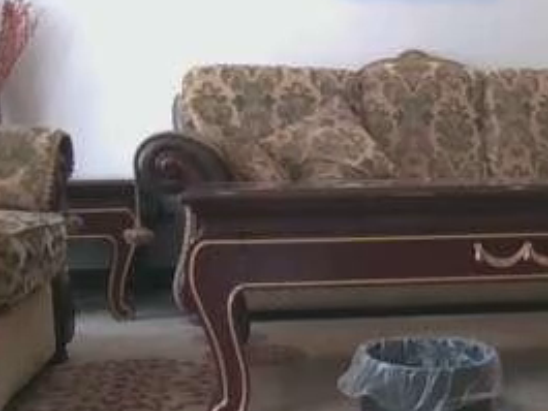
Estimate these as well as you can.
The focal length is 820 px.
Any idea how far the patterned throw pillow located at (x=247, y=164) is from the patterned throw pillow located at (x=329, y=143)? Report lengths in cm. 42.4 cm
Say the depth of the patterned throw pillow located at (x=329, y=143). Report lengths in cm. 318.0 cm
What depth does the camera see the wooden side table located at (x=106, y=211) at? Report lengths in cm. 282.8 cm
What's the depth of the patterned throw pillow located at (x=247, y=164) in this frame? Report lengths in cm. 290.3 cm
